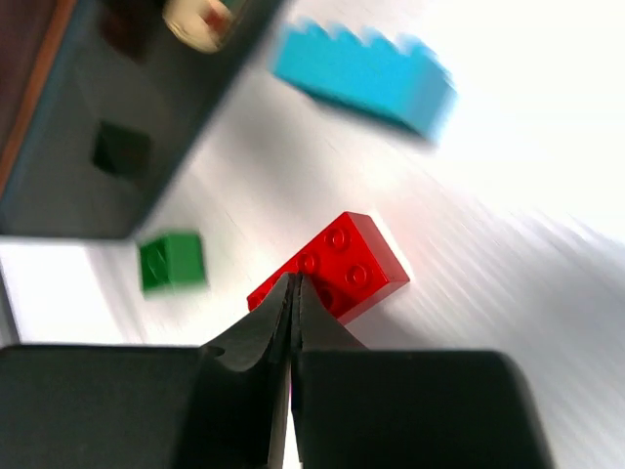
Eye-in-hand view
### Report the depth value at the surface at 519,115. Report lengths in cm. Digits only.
12.5

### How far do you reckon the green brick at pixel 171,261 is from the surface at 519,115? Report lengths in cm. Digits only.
17.1

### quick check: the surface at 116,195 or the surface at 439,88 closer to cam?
surface at 439,88

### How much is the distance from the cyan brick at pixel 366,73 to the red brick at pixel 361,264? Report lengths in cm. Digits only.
6.4

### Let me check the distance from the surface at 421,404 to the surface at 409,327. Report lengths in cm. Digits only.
11.9

